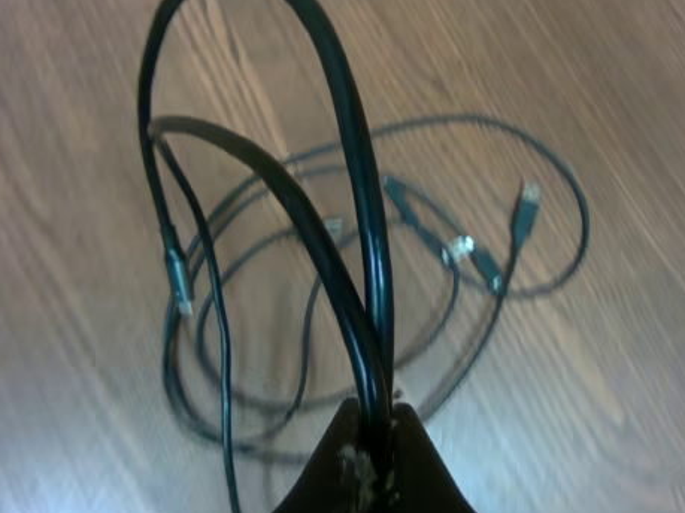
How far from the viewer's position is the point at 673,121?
0.354 metres

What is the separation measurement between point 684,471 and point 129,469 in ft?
1.170

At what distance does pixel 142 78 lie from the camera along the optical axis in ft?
1.148

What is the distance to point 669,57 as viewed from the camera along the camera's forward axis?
0.365 metres

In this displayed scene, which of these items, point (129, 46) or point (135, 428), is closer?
point (135, 428)

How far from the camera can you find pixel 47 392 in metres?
0.311

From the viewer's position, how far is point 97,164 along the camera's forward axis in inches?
13.38

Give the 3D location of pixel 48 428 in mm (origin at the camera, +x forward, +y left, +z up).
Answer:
(307, 177, -104)

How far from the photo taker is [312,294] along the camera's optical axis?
324 millimetres

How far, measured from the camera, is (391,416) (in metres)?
0.083

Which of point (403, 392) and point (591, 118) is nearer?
point (403, 392)

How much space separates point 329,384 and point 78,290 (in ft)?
0.562

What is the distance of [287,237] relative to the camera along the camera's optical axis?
331mm

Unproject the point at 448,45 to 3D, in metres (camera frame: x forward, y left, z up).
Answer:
(0.363, -0.081, 0.161)

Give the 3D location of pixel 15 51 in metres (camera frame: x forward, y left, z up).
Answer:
(0.356, 0.227, 0.144)

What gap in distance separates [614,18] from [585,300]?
0.234m

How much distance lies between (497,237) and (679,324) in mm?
144

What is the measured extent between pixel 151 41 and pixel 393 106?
178mm

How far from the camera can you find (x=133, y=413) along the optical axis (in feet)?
1.013

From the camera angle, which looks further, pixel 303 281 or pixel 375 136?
pixel 375 136

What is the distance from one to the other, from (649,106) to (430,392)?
0.914 ft
